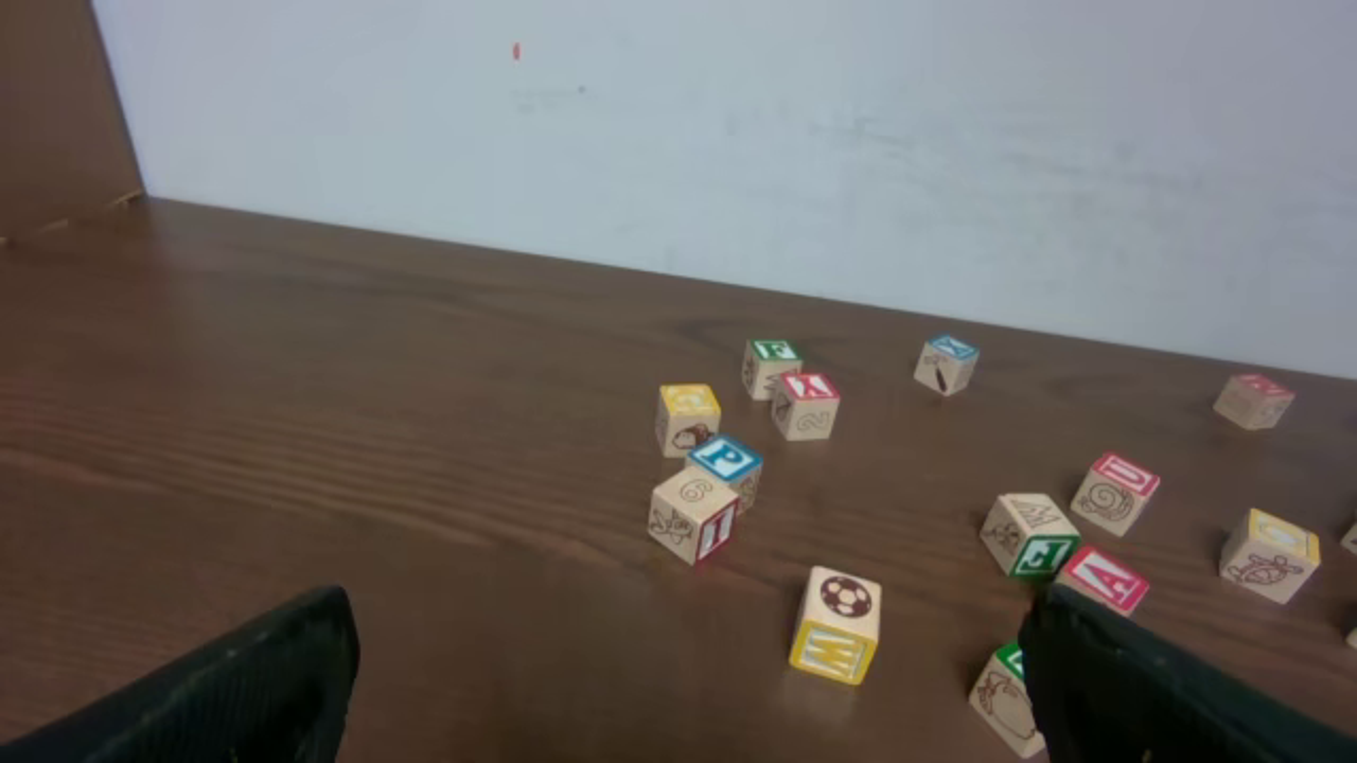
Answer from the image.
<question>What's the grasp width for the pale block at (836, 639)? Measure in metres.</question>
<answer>0.031 m</answer>
